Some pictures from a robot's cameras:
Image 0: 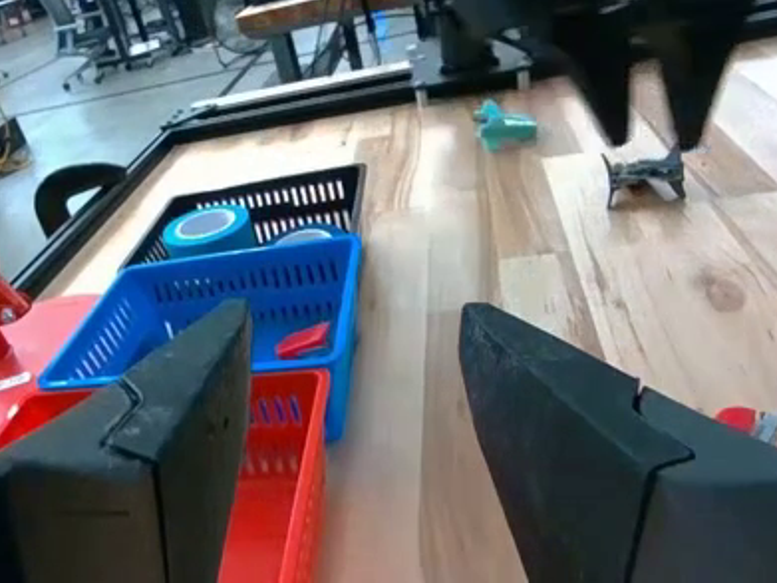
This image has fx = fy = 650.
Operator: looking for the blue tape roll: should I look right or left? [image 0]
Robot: left
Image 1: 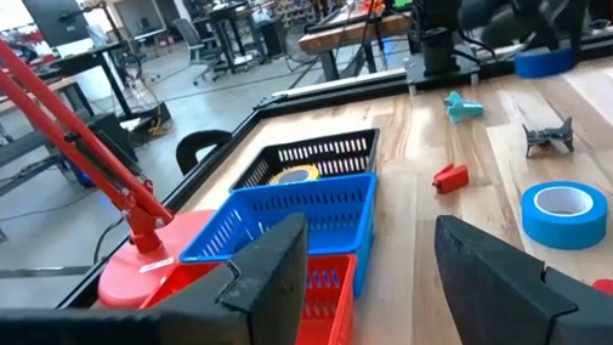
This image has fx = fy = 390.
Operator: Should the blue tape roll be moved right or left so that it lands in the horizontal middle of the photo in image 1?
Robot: left
